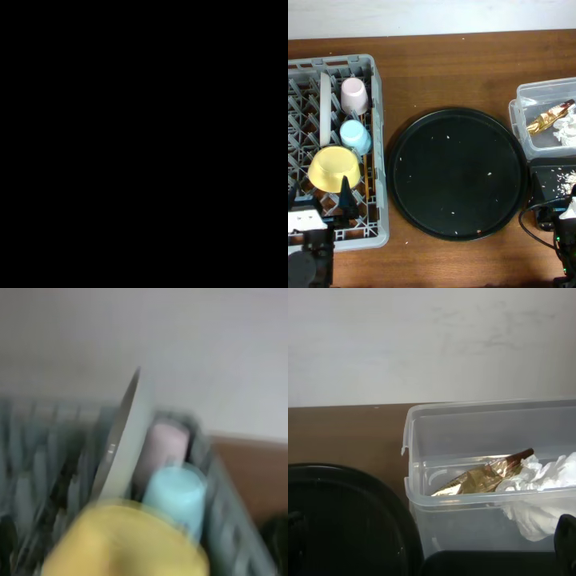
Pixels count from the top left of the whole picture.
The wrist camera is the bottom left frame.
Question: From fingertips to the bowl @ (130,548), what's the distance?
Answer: 7.8cm

